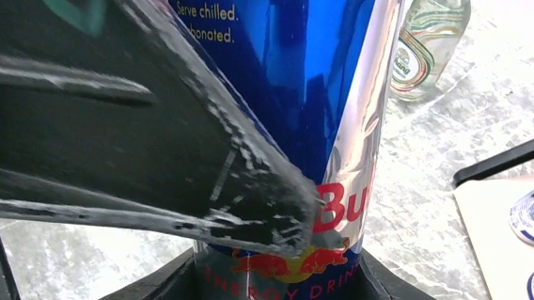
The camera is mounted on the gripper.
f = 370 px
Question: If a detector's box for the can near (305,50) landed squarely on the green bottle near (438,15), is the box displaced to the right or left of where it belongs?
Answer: right

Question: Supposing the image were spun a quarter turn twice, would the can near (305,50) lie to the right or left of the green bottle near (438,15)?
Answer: right

